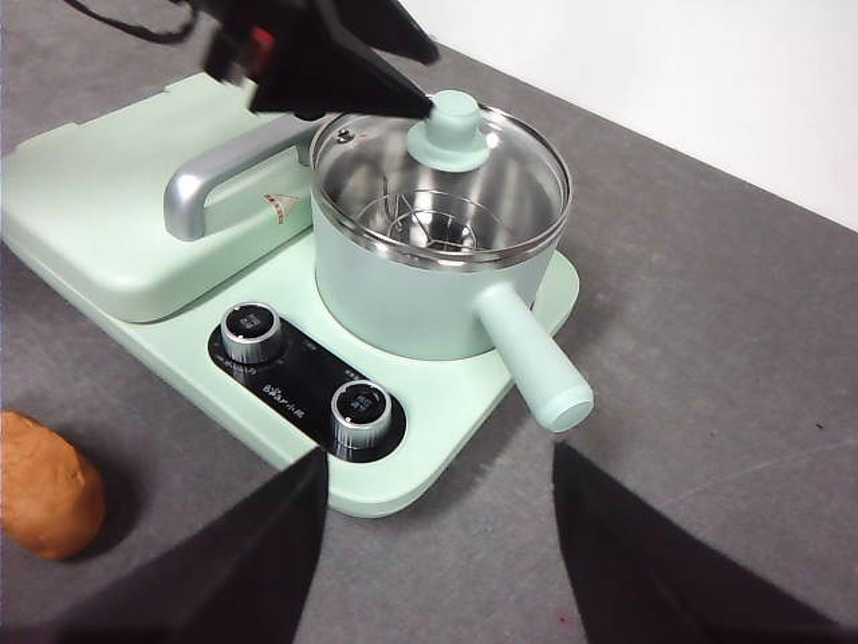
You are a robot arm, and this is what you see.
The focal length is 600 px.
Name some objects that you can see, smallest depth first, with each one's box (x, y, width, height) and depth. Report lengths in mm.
- orange-brown bread roll: [0, 411, 105, 148]; 301 mm
- mint green electric cooker: [1, 74, 590, 443]; 344 mm
- mint green saucepan: [310, 90, 283, 342]; 358 mm

